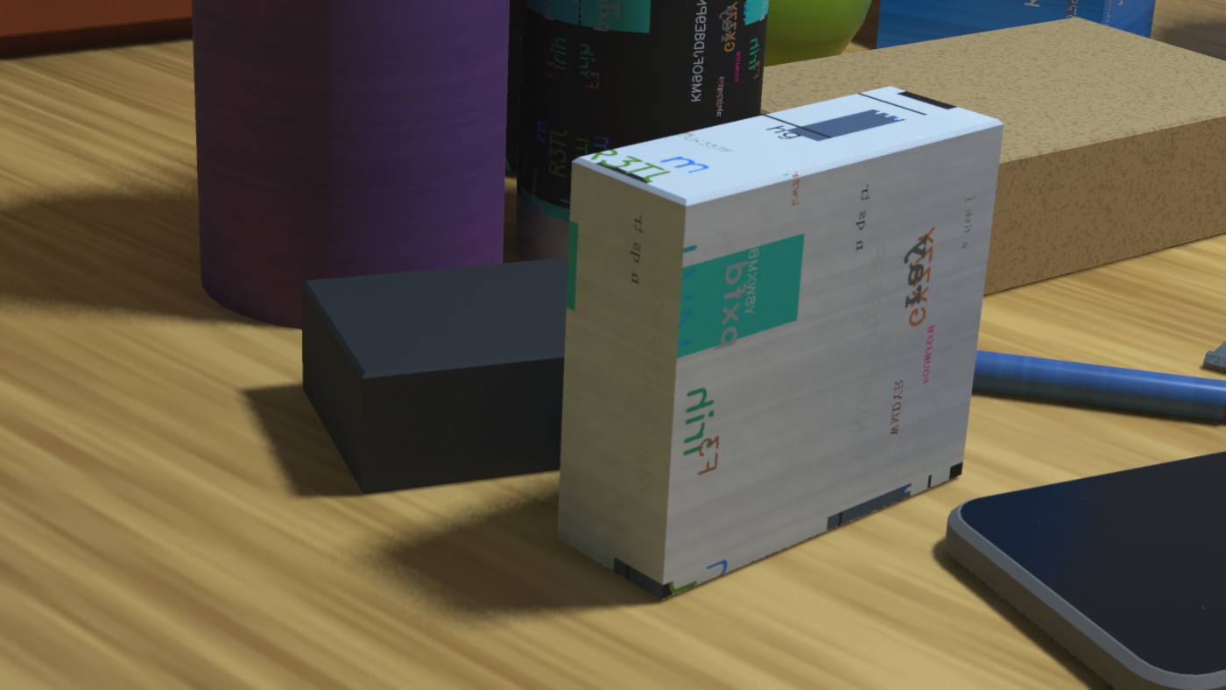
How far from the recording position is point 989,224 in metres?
0.390

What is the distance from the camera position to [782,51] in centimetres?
62.9

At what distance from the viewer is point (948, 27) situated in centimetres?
69.5

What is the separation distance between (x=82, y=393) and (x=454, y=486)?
86 millimetres

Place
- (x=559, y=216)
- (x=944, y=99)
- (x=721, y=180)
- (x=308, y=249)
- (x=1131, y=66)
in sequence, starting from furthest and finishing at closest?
(x=1131, y=66) > (x=944, y=99) > (x=559, y=216) > (x=308, y=249) > (x=721, y=180)

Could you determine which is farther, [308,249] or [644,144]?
[308,249]

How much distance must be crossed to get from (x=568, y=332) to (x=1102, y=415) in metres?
0.137

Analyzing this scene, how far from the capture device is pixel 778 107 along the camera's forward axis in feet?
1.707

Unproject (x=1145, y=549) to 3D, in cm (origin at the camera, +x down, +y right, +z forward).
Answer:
(3.6, 9.3, 36.9)

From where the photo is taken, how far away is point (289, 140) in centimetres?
44.9

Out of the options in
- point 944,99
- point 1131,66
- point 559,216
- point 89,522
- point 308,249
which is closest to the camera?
point 89,522

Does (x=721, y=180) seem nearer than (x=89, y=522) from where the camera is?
Yes

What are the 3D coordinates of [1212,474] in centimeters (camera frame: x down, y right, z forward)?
(2.4, 11.3, 39.8)

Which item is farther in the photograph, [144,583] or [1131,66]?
[1131,66]

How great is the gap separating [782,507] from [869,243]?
0.162 feet

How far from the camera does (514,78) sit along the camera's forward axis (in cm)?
55.7

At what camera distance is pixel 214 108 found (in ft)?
1.502

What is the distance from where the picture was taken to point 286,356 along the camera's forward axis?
451mm

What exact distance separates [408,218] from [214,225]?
46 mm

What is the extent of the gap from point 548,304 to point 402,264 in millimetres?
55

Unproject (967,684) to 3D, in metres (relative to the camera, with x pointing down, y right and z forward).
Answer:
(0.055, 0.057, 0.341)

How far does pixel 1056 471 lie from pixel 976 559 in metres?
0.052

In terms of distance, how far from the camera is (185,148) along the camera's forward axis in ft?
1.903
